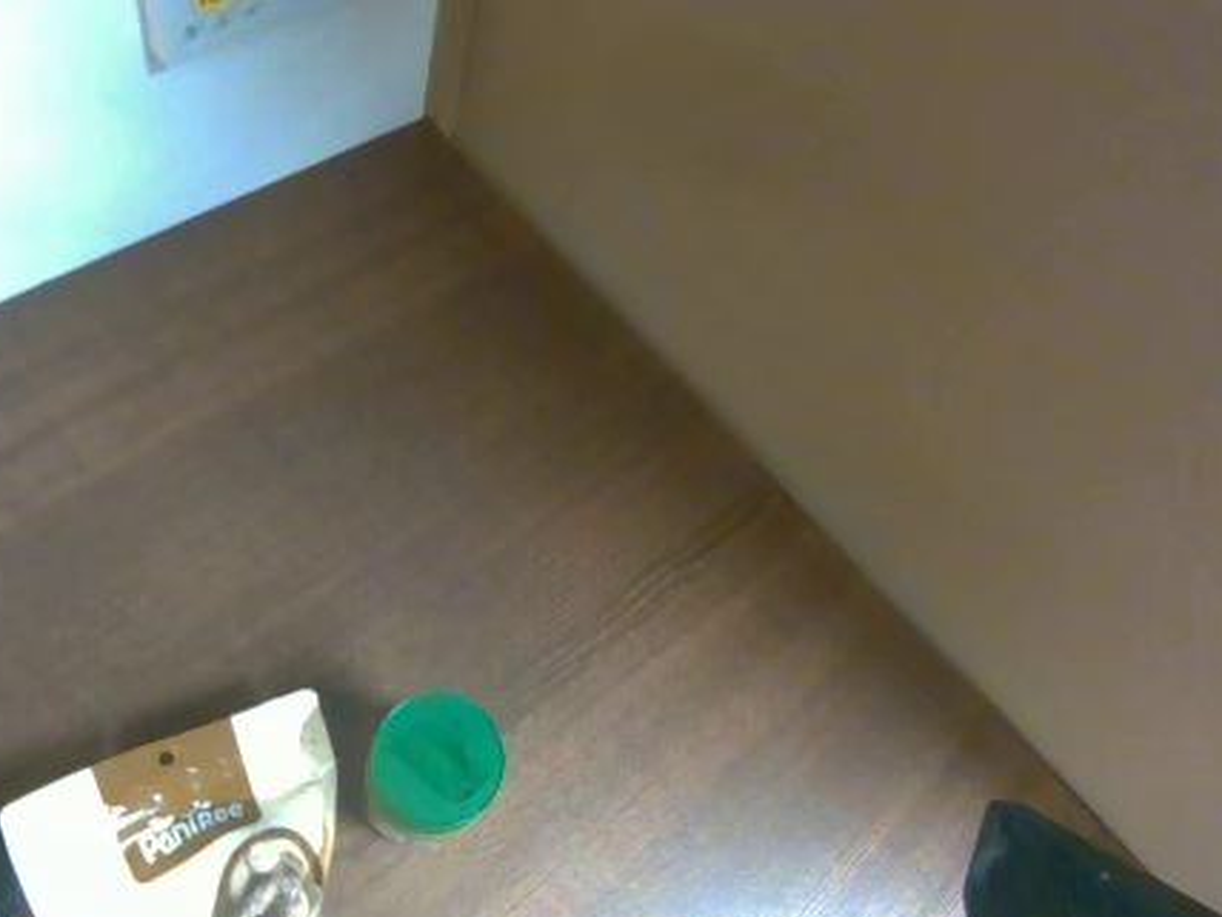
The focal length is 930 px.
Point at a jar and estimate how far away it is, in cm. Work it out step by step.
Location: (438, 764)
Edge pixels: (436, 689), (436, 835)
Apparent span = 835 − 689 = 146 px
Physical span ≈ 6.9 cm
Depth = focal length × physical span / apparent span = 930 × 6.9 / 146 = 44.0 cm
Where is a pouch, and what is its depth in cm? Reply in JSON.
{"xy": [209, 841], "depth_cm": 46.3}
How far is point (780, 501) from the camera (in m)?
0.659
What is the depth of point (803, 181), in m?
0.532
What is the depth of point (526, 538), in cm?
60.6
